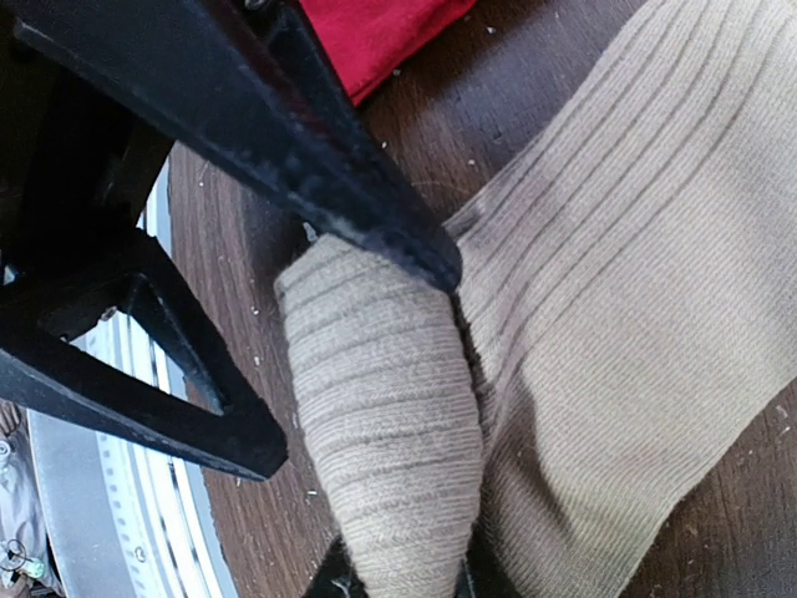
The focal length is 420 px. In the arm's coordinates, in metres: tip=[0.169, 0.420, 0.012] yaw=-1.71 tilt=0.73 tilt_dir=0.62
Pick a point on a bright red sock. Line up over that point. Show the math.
Bright red sock: at (386, 31)
Spot straight below the gripper: (410, 524)
Error right in the picture ≈ -0.003 m
Error up in the picture ≈ 0.131 m
Picture right, in the arm's axes = (cos(yaw), sin(yaw)) = (cos(-1.71), sin(-1.71)) = (-0.139, -0.990)
Picture up, in the arm's axes = (-sin(yaw), cos(yaw)) = (0.990, -0.139)
Move = error right × picture right + error up × picture up = -0.003 × (-0.139, -0.990) + 0.131 × (0.990, -0.139) = (0.130, -0.015) m
Goal = tip + move = (0.169, 0.420) + (0.130, -0.015) = (0.299, 0.405) m
Distance to move = √(0.130² + (-0.015)²) = 0.131 m
Lined up before the move (within 0.02 m)? 0.131 ≥ 0.02, so no
